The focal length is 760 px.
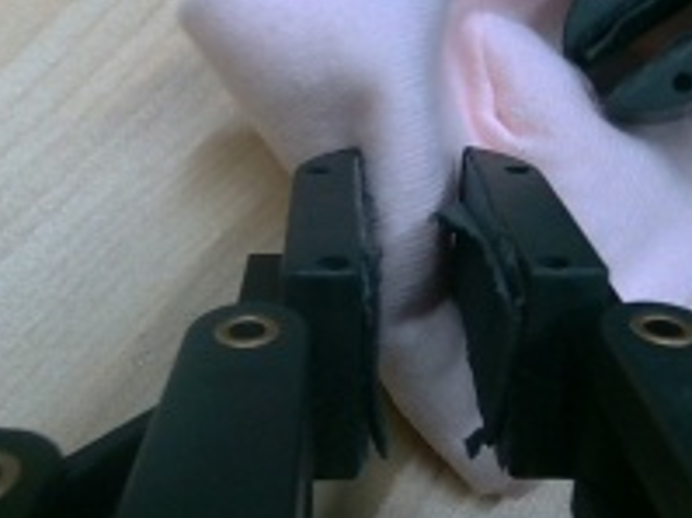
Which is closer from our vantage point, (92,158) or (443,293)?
(443,293)

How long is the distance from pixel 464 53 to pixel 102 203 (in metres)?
0.06

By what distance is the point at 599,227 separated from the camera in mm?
103

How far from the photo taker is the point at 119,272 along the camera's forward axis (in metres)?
0.11

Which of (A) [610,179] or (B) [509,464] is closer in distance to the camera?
(B) [509,464]

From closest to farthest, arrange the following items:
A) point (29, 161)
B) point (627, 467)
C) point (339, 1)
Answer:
point (627, 467), point (339, 1), point (29, 161)

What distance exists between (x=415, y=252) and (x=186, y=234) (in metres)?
0.04

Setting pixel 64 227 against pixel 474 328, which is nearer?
pixel 474 328

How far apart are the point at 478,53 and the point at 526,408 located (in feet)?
0.17

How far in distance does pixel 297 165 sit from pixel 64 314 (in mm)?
38

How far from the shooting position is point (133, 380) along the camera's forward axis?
0.336 feet

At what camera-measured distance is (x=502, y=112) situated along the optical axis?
105 mm

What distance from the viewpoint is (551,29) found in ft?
0.39

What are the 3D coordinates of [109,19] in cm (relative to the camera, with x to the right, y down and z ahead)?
(-4.0, -4.1, 12.7)

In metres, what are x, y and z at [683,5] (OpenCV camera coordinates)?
(0.053, -0.040, 0.115)

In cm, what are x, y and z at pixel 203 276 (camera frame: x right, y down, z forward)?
(-2.1, 0.2, 11.1)

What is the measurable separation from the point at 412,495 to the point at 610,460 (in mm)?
40

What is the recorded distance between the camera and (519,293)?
7.4 centimetres

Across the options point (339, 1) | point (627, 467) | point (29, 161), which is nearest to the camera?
point (627, 467)

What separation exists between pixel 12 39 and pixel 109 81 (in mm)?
17

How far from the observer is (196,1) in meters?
0.09

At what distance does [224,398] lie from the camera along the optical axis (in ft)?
0.20

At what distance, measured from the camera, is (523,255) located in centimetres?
7.4
